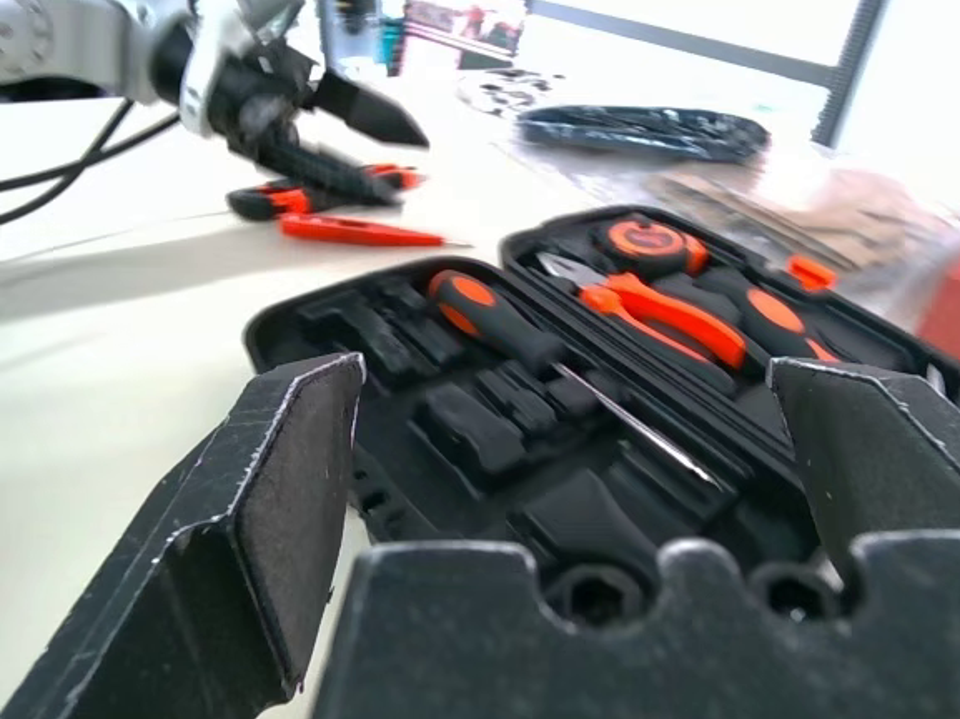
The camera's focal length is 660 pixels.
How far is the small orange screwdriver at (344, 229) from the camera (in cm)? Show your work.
Actual size: about 10.6 cm
Endpoints: (278, 223), (445, 240)
Size in the image = sqrt((445 - 278)^2 + (240 - 223)^2) = 168 px
Depth = focal length * actual size / size in the image = 660 * 10.6 / 168 = 41.6 cm
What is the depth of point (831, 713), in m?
0.040
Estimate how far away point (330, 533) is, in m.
0.082
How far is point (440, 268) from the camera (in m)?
0.367
